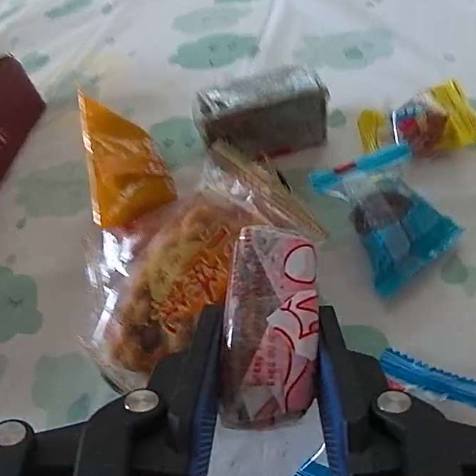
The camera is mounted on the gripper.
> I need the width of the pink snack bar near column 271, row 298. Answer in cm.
2.2 centimetres.
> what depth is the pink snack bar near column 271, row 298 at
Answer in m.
0.103 metres.
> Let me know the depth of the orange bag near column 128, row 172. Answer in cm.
19.0 centimetres.
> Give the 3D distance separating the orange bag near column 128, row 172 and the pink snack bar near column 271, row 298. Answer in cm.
11.3 centimetres.
